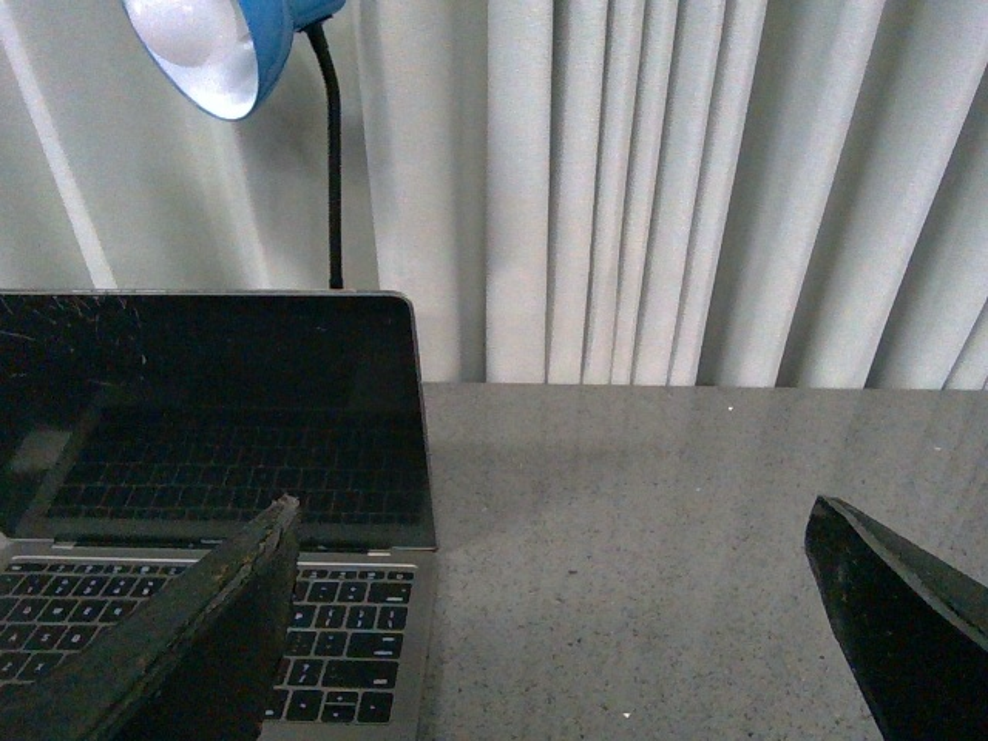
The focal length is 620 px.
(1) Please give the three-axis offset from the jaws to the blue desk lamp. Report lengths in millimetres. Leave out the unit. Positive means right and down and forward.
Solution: (-166, -58, +321)
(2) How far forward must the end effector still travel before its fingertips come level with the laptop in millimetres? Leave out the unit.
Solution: 220
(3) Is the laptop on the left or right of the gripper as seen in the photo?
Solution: left
